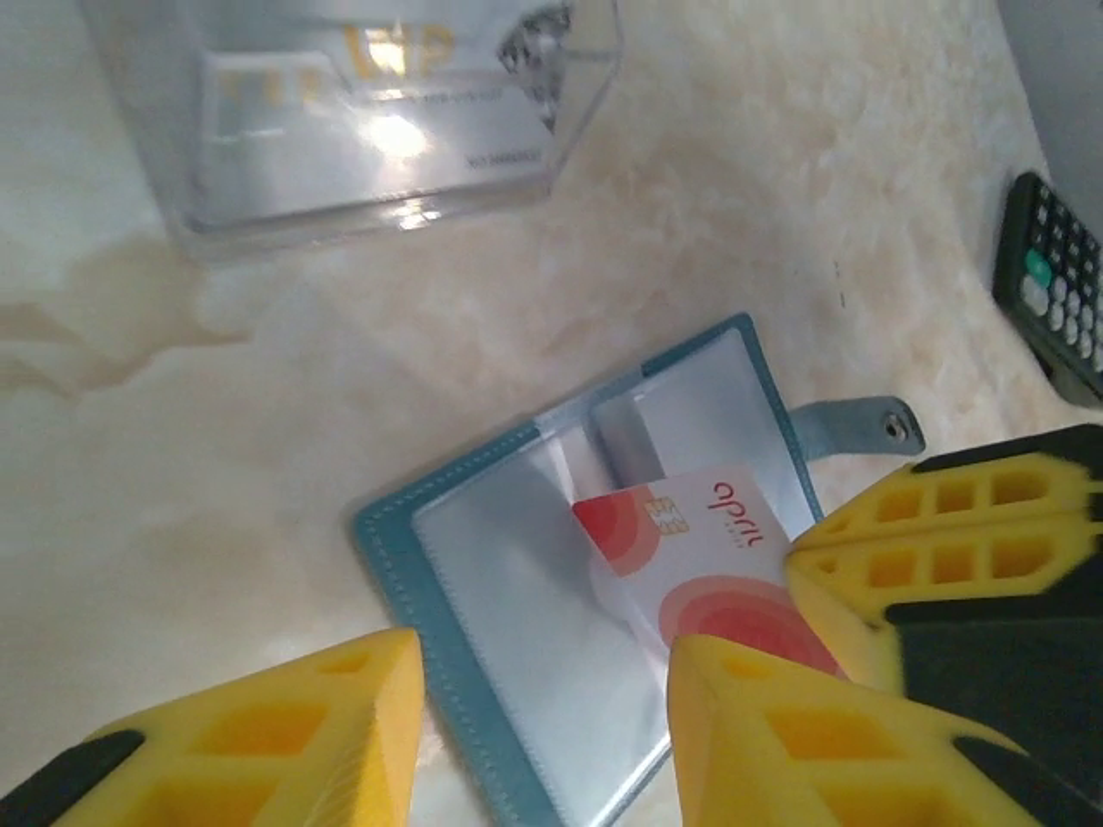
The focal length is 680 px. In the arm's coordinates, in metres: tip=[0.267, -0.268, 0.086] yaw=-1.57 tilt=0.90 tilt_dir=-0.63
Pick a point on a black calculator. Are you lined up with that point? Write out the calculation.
Black calculator: at (1055, 285)
Going straight down, the gripper lands at: (349, 630)
Error right in the image ≈ 0.404 m
Error up in the image ≈ 0.183 m
Image right, in the arm's axes = (cos(yaw), sin(yaw)) = (cos(-1.57), sin(-1.57)) = (0.001, -1.000)
Image up, in the arm's axes = (-sin(yaw), cos(yaw)) = (1.000, 0.001)
Move = error right * image right + error up * image up = 0.404 * (0.001, -1.000) + 0.183 * (1.000, 0.001) = (0.183, -0.404) m
Target = tip + move = (0.267, -0.268) + (0.183, -0.404) = (0.450, -0.672) m
Length of the move = sqrt(0.183^2 + (-0.404)^2) = 0.444 m
Lined up (within 0.02 m)? 0.444 >= 0.02, so no
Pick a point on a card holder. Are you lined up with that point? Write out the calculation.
Card holder: at (500, 603)
Going straight down, the gripper lands at: (349, 630)
Error right in the image ≈ 0.034 m
Error up in the image ≈ 0.006 m
Image right, in the arm's axes = (cos(yaw), sin(yaw)) = (cos(-1.57), sin(-1.57)) = (0.001, -1.000)
Image up, in the arm's axes = (-sin(yaw), cos(yaw)) = (1.000, 0.001)
Move = error right * image right + error up * image up = 0.034 * (0.001, -1.000) + 0.006 * (1.000, 0.001) = (0.006, -0.034) m
Target = tip + move = (0.267, -0.268) + (0.006, -0.034) = (0.273, -0.302) m
Length of the move = sqrt(0.006^2 + (-0.034)^2) = 0.035 m
Lined up (within 0.02 m)? 0.035 >= 0.02, so no
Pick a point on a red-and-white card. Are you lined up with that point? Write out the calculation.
Red-and-white card: at (690, 534)
Going straight down, the gripper lands at: (349, 630)
Error right in the image ≈ 0.072 m
Error up in the image ≈ 0.023 m
Image right, in the arm's axes = (cos(yaw), sin(yaw)) = (cos(-1.57), sin(-1.57)) = (0.001, -1.000)
Image up, in the arm's axes = (-sin(yaw), cos(yaw)) = (1.000, 0.001)
Move = error right * image right + error up * image up = 0.072 * (0.001, -1.000) + 0.023 * (1.000, 0.001) = (0.023, -0.072) m
Target = tip + move = (0.267, -0.268) + (0.023, -0.072) = (0.290, -0.340) m
Length of the move = sqrt(0.023^2 + (-0.072)^2) = 0.076 m
Lined up (within 0.02 m)? 0.076 >= 0.02, so no
